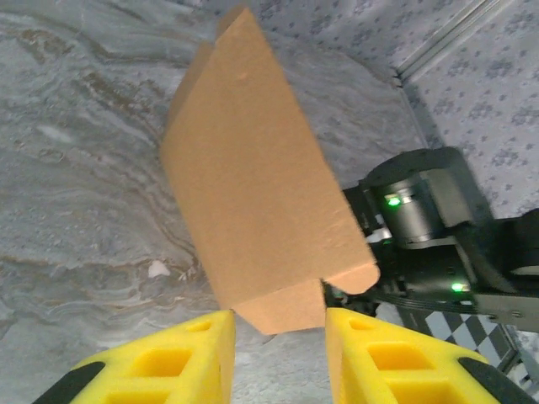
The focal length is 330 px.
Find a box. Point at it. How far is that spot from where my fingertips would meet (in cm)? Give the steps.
Where the fingertips would meet: pixel (278, 326), depth: about 9.3 cm
Box: pixel (253, 177), depth: about 24.9 cm
Ahead = object depth - fingertip depth = 24.9 - 9.3 = 15.6 cm
Right of the fingertips: about -1.7 cm
Down from the fingertips: about -5.4 cm
Distance = sqrt(ahead^2 + right^2 + down^2) = sqrt(15.6^2 + (-1.7)^2 + (-5.4)^2) = 16.6 cm
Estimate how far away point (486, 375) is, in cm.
5.7
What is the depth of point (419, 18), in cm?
69.3
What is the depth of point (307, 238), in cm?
21.7
